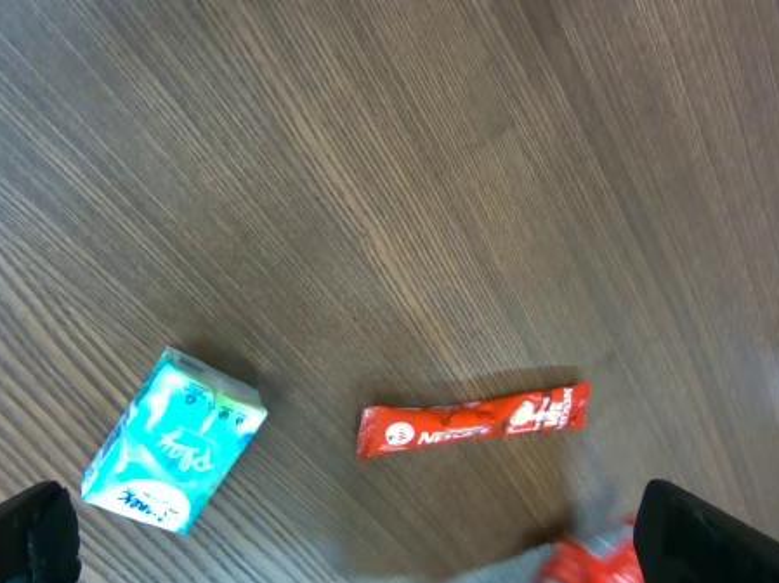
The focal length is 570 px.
Left of the end effector or right of it, where's the packet @ (195, 413)? Answer in JSON.
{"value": "left"}
The packet @ (195, 413): how far in front of the fingers, along the direction the hand points in m? Answer in JSON.
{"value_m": 0.13}
